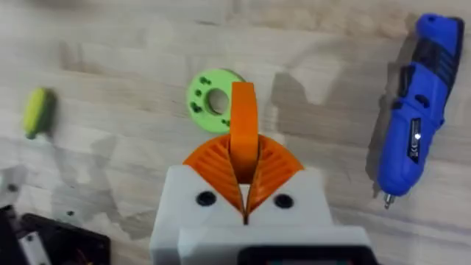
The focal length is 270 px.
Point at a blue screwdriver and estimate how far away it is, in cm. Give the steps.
Location: (427, 76)
Opposite edges: (396, 195), (443, 16)
Size in the image = √((443 - 396)² + (195 - 16)²) = 185 px
Real size ≈ 20.3 cm
Depth = focal length · real size / size in the image = 270 · 20.3 / 185 = 29.6 cm
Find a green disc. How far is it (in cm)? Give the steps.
Location: (213, 79)
Opposite edges: (203, 128), (220, 69)
Size in the image = √((220 - 203)² + (128 - 69)²) = 61 px
Real size ≈ 8.6 cm
Depth = focal length · real size / size in the image = 270 · 8.6 / 61 = 38.1 cm
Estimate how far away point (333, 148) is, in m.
0.366
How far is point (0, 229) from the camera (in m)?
0.325
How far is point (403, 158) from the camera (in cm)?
30.5
